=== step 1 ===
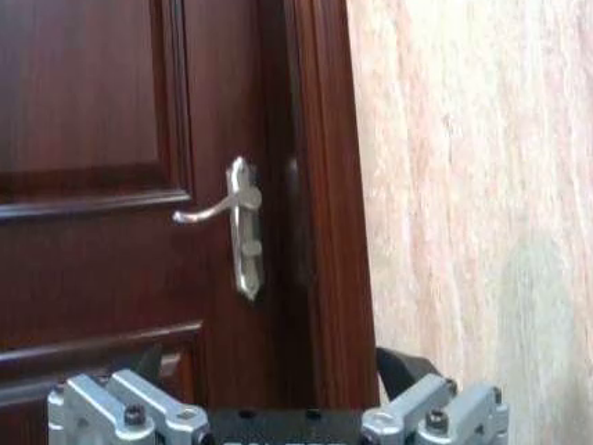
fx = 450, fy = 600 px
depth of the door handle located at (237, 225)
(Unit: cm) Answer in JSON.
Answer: {"value_cm": 60.5}
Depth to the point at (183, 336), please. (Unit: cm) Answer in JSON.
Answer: {"value_cm": 58.2}
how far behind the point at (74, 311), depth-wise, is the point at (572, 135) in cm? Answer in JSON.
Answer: {"value_cm": 16.1}
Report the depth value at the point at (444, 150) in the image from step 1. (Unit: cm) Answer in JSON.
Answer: {"value_cm": 62.2}
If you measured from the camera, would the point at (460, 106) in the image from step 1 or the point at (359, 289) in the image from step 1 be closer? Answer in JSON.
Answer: {"value": "point at (359, 289) in the image from step 1"}
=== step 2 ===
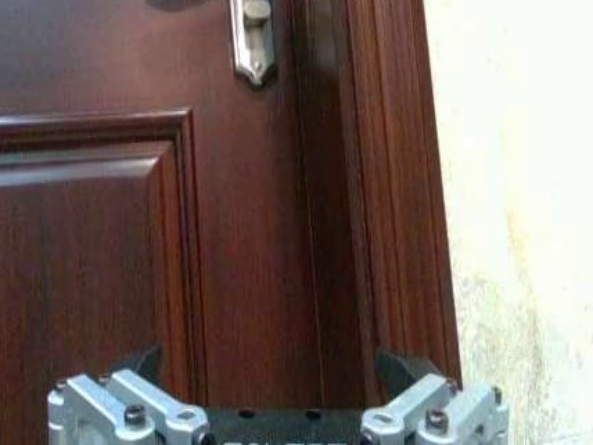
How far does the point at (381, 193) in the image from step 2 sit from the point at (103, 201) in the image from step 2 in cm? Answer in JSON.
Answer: {"value_cm": 25.1}
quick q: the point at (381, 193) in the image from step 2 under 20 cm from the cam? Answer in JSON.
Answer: {"value": false}
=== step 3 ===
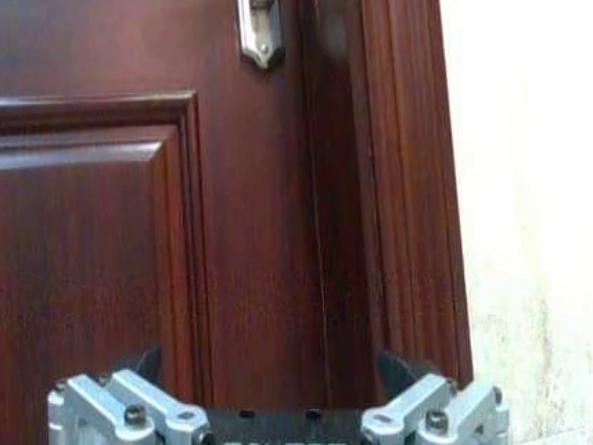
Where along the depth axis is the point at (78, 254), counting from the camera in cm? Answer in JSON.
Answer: {"value_cm": 38.1}
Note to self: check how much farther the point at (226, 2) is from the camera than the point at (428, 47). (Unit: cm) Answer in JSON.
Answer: {"value_cm": 5.9}
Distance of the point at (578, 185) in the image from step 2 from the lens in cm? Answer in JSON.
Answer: {"value_cm": 44.9}
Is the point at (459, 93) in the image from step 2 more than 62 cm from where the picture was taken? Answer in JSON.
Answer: {"value": false}
